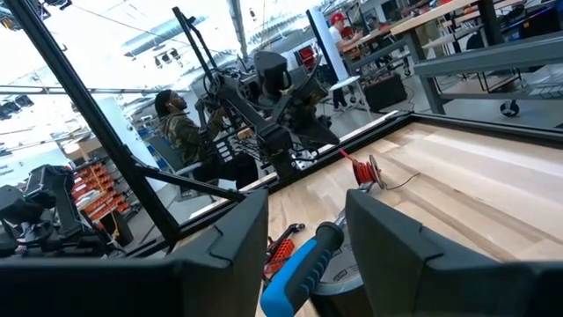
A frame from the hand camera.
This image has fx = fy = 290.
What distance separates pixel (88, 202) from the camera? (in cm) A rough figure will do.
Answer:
The camera is 358 cm from pixel (88, 202).
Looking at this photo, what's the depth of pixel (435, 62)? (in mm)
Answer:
I'd estimate 1791 mm.
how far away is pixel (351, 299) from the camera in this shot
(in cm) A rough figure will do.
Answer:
That's 25 cm.
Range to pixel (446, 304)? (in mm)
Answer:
Roughly 52 mm from the viewpoint.
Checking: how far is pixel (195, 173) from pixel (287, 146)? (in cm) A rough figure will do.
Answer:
Just about 184 cm.
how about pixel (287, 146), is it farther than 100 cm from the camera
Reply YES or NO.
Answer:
NO
